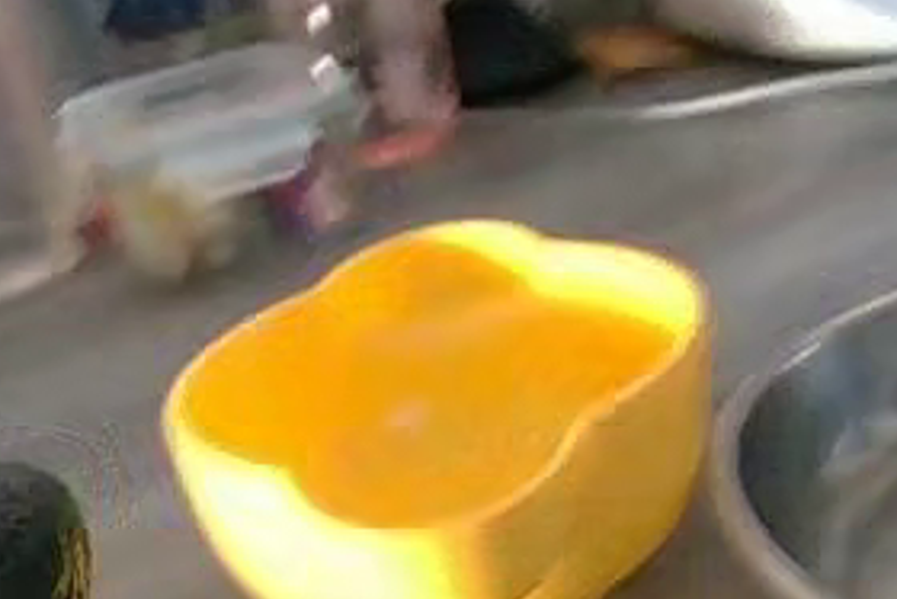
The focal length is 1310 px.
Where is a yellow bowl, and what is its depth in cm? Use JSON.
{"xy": [440, 437], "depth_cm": 28.5}
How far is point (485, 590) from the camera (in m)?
0.211
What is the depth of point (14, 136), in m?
0.547
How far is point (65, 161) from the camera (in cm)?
50.0
